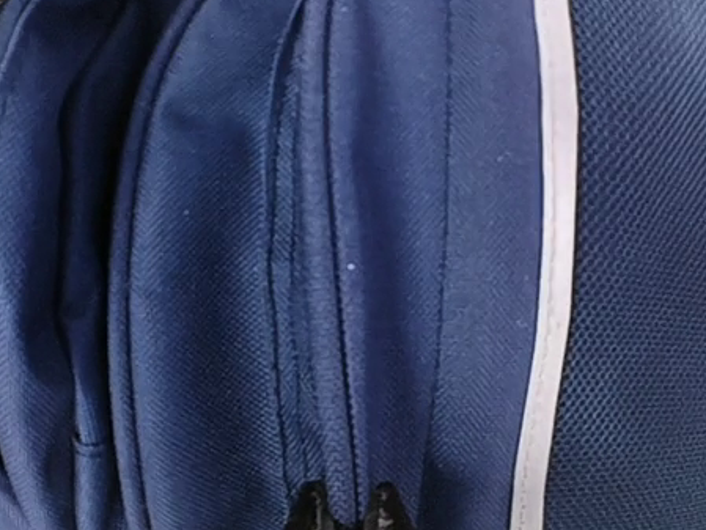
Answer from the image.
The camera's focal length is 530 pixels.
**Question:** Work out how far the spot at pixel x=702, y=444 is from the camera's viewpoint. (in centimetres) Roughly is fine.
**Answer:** Looks like 12 centimetres.

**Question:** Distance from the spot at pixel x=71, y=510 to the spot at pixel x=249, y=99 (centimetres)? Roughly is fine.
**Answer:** About 10 centimetres, straight-line.

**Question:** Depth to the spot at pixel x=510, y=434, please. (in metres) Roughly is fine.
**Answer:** I'd say 0.10 metres.

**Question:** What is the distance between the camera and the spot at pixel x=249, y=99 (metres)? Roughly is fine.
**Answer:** Close to 0.10 metres.

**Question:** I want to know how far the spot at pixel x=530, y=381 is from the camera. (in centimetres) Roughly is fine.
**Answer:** Approximately 10 centimetres.

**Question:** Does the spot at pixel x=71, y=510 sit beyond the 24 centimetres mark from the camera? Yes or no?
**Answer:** No.

